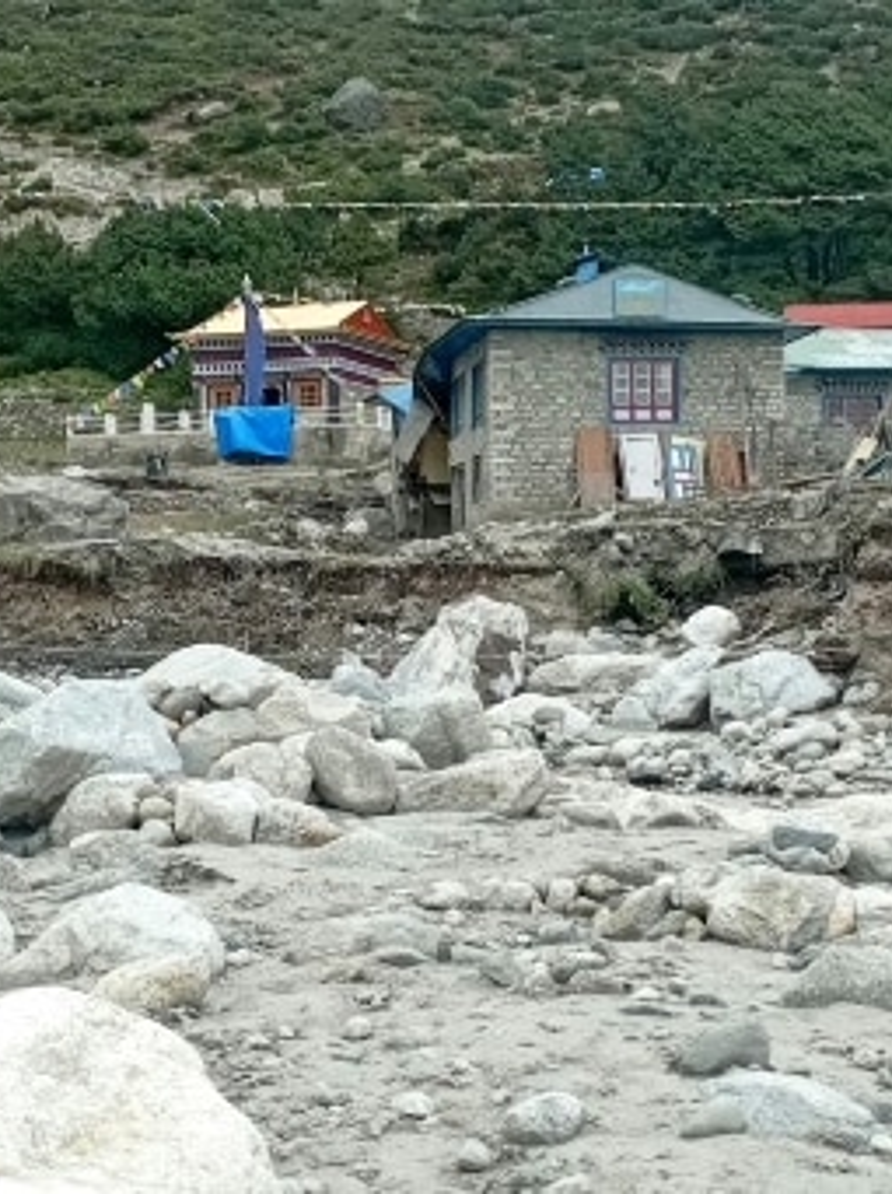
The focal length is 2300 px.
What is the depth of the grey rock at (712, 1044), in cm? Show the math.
Opposite edges: (666, 1059), (770, 1042)
Actual span ≈ 28.0 cm
Span in the image = √((770 - 666)² + (1059 - 1042)²) = 105 px
Depth = focal length × actual span / span in the image = 2300 × 28.0 / 105 = 613.3 cm
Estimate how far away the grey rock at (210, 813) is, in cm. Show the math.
Opposite edges: (172, 808), (260, 808)
Actual span ≈ 38.5 cm
Span in the image = 260 - 172 = 88 px
Depth = focal length × actual span / span in the image = 2300 × 38.5 / 88 = 1006.2 cm
